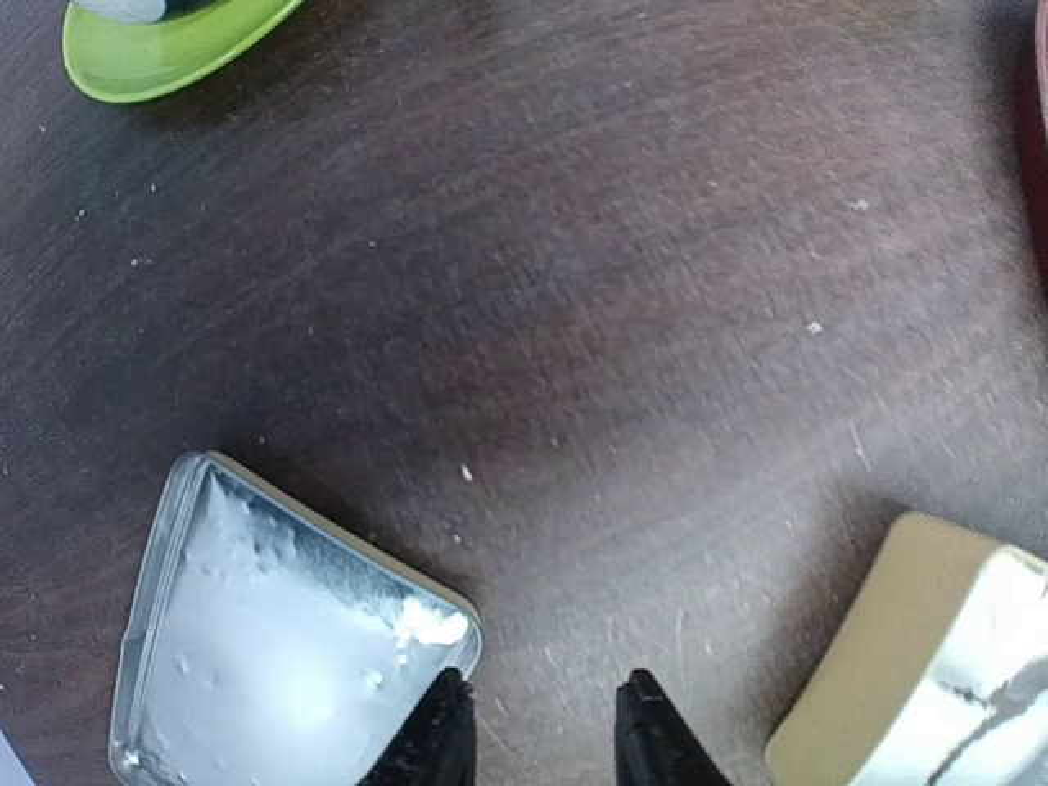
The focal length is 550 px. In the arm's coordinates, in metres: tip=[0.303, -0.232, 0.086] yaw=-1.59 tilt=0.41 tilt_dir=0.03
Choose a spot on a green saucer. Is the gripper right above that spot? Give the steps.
Green saucer: pixel (121, 64)
Spot straight below the gripper: (549, 572)
Error right in the image ≈ -0.173 m
Error up in the image ≈ 0.193 m
Image right, in the arm's axes = (cos(yaw), sin(yaw)) = (cos(-1.59), sin(-1.59)) = (-0.019, -1.000)
Image up, in the arm's axes = (-sin(yaw), cos(yaw)) = (1.000, -0.019)
Move = error right * image right + error up * image up = -0.173 * (-0.019, -1.000) + 0.193 * (1.000, -0.019) = (0.196, 0.169) m
New position = tip + move = (0.303, -0.232) + (0.196, 0.169) = (0.499, -0.063) m
Distance to move = sqrt(0.196^2 + 0.169^2) = 0.259 m
Lined up (within 0.02 m)? 0.259 >= 0.02, so no
